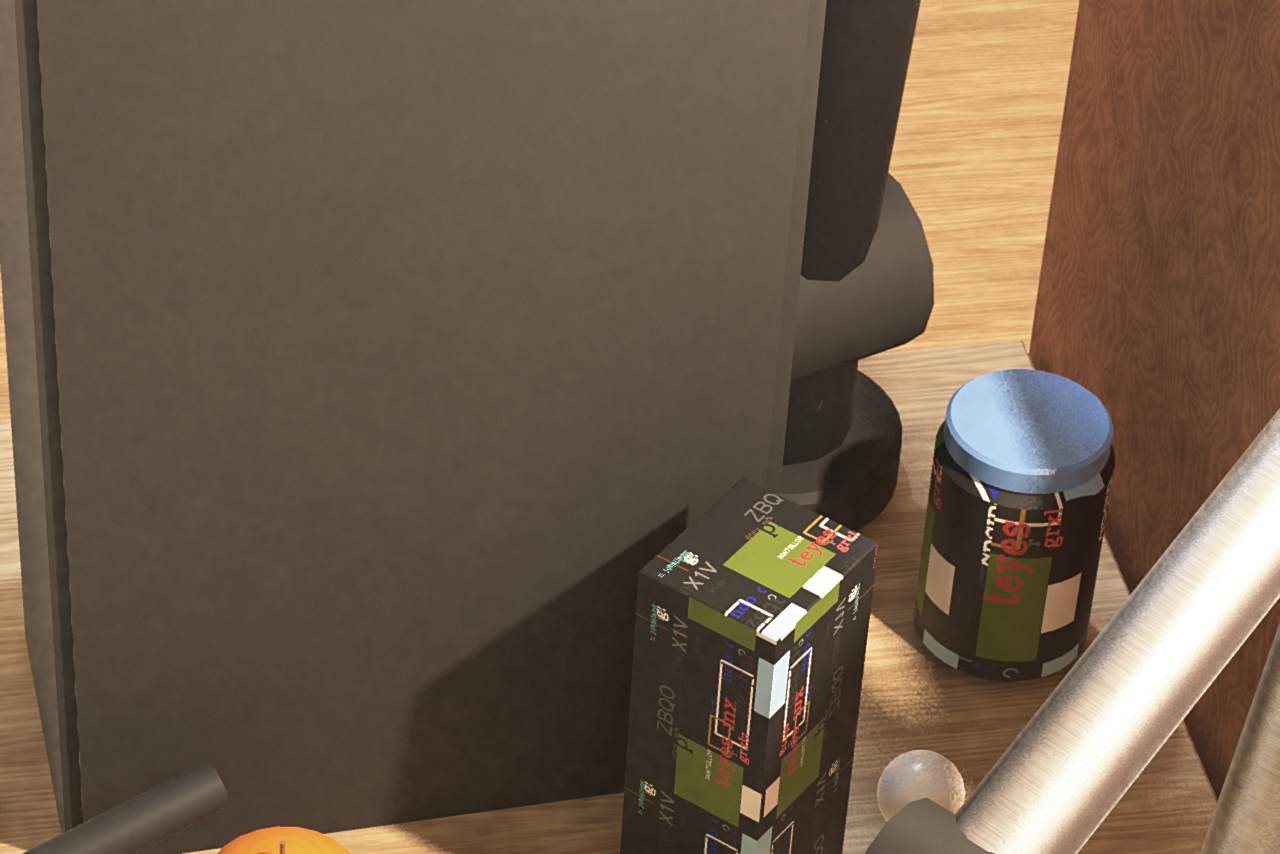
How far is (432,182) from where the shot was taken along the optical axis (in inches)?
60.74

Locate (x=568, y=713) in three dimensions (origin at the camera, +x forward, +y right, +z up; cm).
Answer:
(174.7, -3.2, -12.8)

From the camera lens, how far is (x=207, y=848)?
174.6cm

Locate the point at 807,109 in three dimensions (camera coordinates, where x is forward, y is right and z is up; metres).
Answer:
(1.570, 0.067, 0.128)

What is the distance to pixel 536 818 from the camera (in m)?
1.772

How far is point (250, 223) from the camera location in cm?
153.4

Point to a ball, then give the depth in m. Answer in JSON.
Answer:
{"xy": [919, 782], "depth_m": 1.750}

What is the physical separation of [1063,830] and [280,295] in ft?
1.330

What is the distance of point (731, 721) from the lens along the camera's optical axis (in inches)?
63.73

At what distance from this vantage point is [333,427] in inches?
63.37

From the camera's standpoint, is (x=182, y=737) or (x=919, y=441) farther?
(x=919, y=441)

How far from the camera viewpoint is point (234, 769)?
171.9cm

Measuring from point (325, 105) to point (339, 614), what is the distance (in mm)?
266

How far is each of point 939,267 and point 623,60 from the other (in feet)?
6.222

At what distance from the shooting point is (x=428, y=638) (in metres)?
1.698

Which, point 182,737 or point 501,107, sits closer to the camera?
point 501,107

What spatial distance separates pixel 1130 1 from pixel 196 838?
1.947ft

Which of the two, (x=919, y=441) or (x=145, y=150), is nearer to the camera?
(x=145, y=150)
